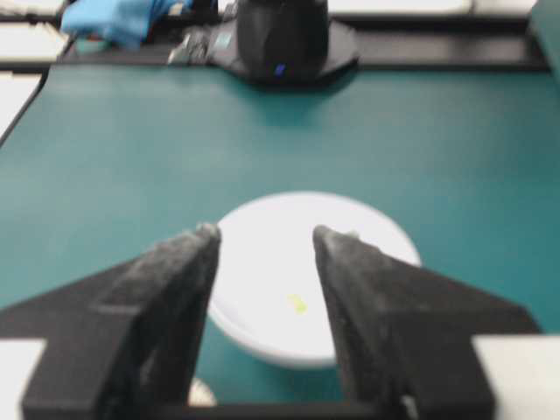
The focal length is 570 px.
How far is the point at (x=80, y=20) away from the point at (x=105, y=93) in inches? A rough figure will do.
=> About 5 in
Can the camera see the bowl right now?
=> Yep
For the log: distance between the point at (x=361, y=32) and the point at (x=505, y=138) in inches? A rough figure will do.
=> About 12 in
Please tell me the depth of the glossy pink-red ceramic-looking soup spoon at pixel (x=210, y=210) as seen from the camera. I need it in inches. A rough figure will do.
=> No glossy pink-red ceramic-looking soup spoon in this image
